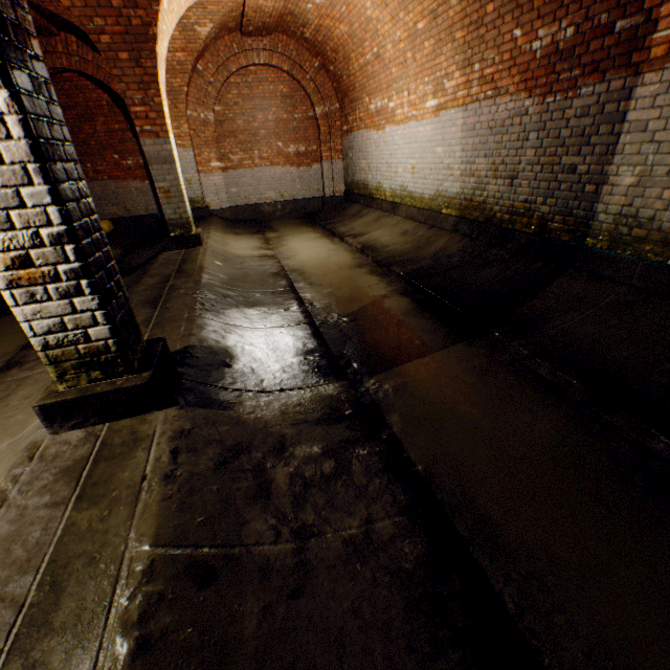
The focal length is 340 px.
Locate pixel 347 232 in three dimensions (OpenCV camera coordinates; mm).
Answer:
(294, -2492, 8180)

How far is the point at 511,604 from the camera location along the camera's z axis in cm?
152

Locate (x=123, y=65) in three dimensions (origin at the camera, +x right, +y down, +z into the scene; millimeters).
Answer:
(-3159, -4017, 4992)

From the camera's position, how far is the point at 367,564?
1.57m

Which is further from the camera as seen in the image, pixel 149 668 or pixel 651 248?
pixel 651 248

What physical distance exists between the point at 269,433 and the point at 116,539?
3.28 ft

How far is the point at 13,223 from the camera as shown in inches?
63.3

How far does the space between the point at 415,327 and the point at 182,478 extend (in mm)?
2916

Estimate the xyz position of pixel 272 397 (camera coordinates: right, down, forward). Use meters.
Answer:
(-0.49, 0.49, 2.65)

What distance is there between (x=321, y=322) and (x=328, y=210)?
800 cm

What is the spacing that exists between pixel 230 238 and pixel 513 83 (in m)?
6.11

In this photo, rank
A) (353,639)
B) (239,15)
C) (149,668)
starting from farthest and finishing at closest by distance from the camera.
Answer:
(239,15) > (353,639) > (149,668)

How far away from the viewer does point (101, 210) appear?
10305 millimetres

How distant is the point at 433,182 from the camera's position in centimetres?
644

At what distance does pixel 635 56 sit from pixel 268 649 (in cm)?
506

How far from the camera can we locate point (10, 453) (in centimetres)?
207

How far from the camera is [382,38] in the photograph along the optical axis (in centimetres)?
654

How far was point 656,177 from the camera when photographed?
3.08m

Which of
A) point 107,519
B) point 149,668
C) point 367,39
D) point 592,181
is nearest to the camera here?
point 149,668

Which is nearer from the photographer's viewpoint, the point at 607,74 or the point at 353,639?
the point at 353,639

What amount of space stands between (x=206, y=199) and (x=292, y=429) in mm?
10031

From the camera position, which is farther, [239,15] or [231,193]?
[231,193]

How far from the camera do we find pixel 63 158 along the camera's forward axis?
5.65ft
